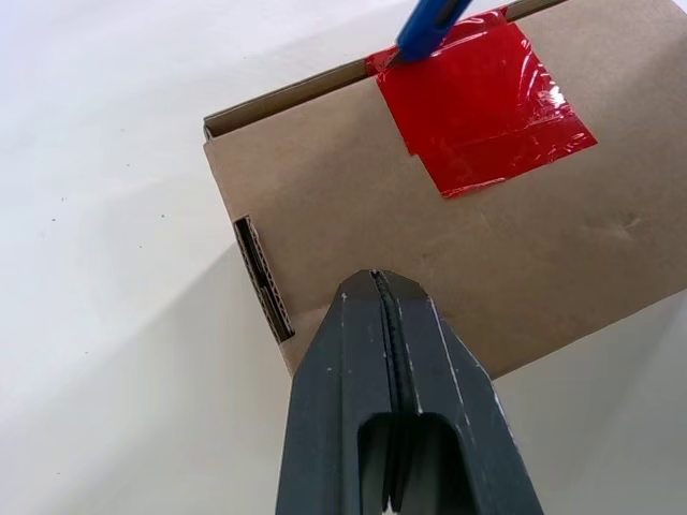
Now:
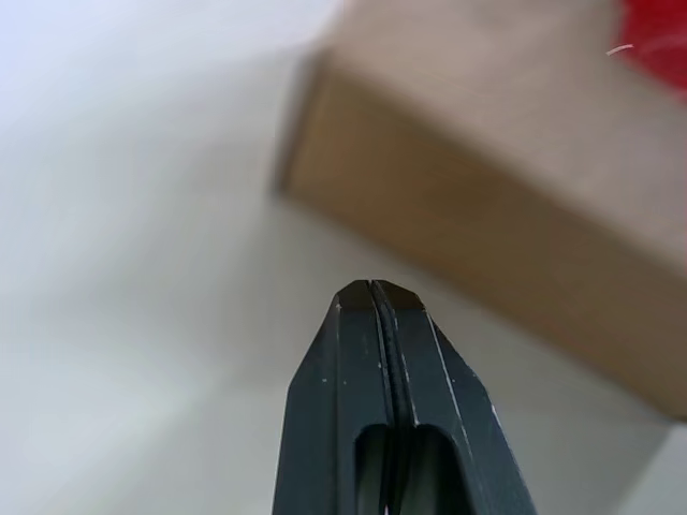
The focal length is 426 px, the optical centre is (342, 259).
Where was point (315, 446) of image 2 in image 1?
on the gripper
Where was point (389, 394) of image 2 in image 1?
on the gripper
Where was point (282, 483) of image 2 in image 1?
on the gripper
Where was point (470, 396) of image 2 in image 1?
on the gripper
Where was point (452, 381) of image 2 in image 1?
on the gripper
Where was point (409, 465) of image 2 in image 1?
on the gripper
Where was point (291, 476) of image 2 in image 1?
on the gripper
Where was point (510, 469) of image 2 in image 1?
on the gripper
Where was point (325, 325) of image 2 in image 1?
on the gripper
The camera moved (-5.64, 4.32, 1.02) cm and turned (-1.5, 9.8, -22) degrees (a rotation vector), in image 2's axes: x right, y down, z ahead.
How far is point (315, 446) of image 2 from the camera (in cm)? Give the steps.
In image 1: it moves with the camera, so can't triangulate
Depth by eye ≈ 5.4 cm
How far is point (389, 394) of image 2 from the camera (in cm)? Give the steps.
In image 1: it moves with the camera, so can't triangulate
Depth by eye ≈ 6.0 cm
